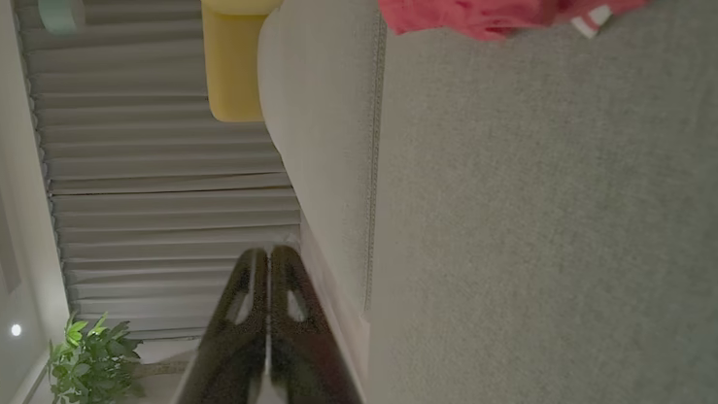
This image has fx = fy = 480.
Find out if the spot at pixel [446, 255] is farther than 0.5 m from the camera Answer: no
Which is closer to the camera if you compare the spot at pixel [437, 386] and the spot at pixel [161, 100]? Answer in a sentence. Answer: Measured from the camera, the closer of the spot at pixel [437, 386] and the spot at pixel [161, 100] is the spot at pixel [437, 386].
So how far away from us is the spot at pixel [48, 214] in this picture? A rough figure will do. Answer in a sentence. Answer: The camera is separated from the spot at pixel [48, 214] by 3.4 m.
